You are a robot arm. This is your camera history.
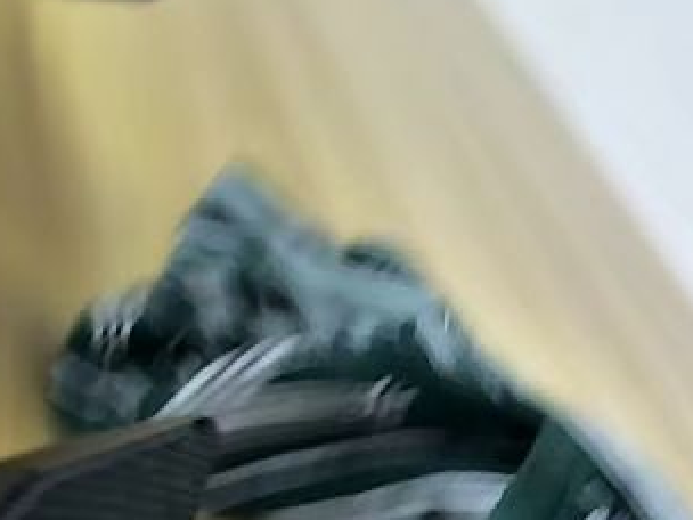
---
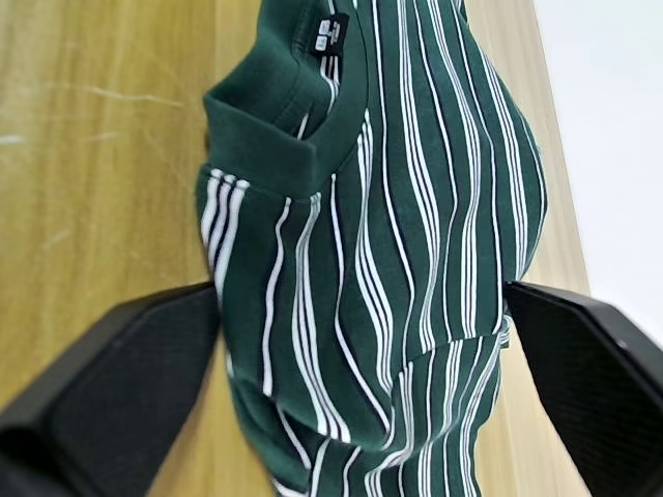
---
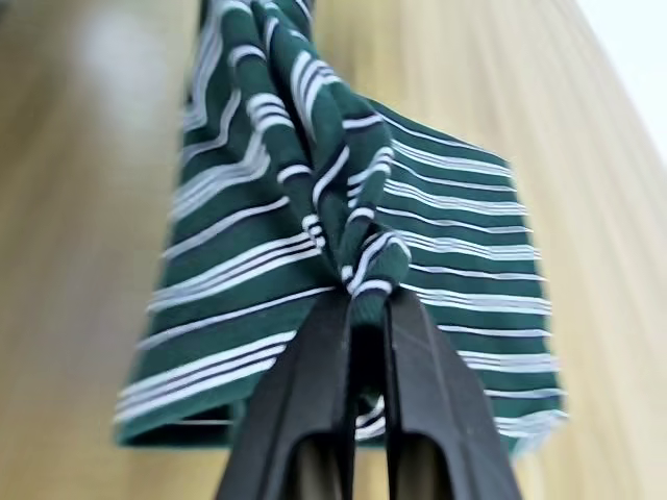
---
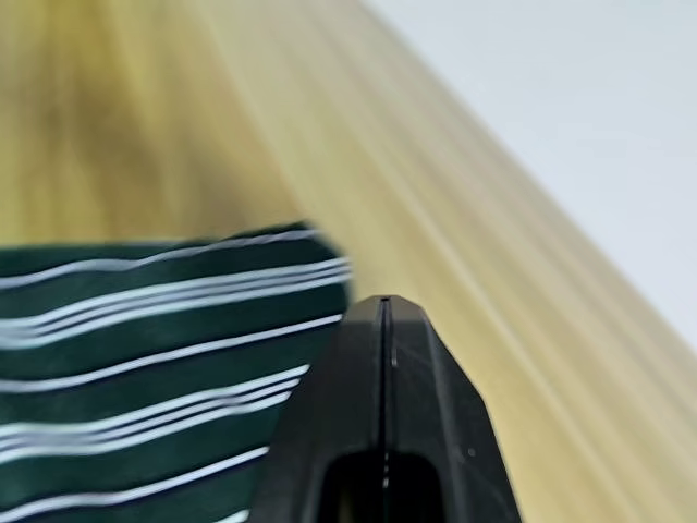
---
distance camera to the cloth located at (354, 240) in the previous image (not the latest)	9 centimeters
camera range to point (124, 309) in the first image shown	22 centimeters
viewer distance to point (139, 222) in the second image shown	8 centimeters
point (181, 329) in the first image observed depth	22 centimeters
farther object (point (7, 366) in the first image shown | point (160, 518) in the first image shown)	point (7, 366) in the first image shown
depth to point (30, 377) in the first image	21 centimeters
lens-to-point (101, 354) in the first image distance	21 centimeters
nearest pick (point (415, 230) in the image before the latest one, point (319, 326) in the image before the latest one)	point (319, 326) in the image before the latest one
